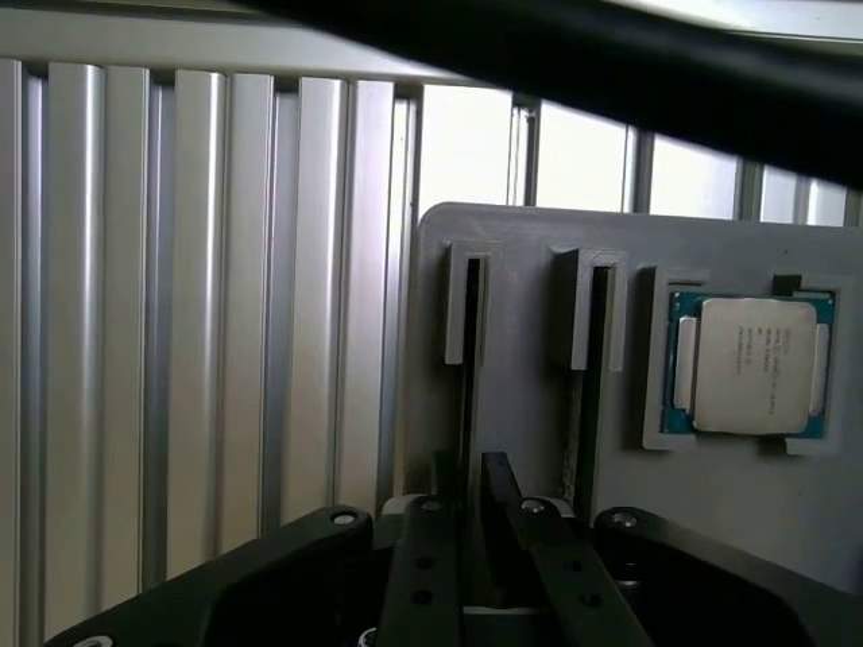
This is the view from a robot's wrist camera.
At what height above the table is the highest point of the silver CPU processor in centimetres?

2.1 cm

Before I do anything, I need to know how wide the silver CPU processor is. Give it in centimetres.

4.8 cm

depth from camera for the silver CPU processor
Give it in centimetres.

16.4 cm

